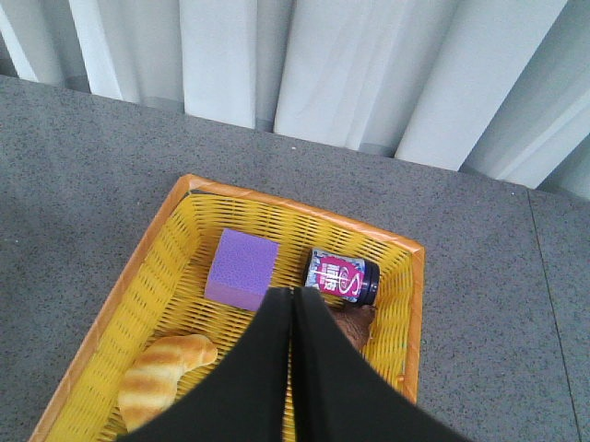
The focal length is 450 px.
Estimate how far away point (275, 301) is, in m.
0.10
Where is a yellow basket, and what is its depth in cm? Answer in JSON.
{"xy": [157, 301], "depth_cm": 46.0}
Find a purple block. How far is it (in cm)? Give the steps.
Pixel: (241, 273)
Endpoints: (231, 305), (251, 235)
Size in pixels = sqrt((251 - 231)^2 + (305 - 235)^2) = 73 px
Actual size: about 7.5 cm
Depth = focal length * actual size / size in pixels = 450 * 7.5 / 73 = 46.2 cm
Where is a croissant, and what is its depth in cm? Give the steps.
Pixel: (148, 386)
Endpoints: (139, 356), (175, 391)
Size in pixels = sqrt((175 - 139)^2 + (391 - 356)^2) = 50 px
Actual size: about 4.6 cm
Depth = focal length * actual size / size in pixels = 450 * 4.6 / 50 = 41.4 cm
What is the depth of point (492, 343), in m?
0.52
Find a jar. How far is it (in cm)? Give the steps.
Pixel: (348, 278)
Endpoints: (306, 267), (377, 285)
Size in pixels = sqrt((377 - 306)^2 + (285 - 267)^2) = 73 px
Actual size: about 8.0 cm
Depth = focal length * actual size / size in pixels = 450 * 8.0 / 73 = 49.3 cm
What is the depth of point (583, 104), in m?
0.54
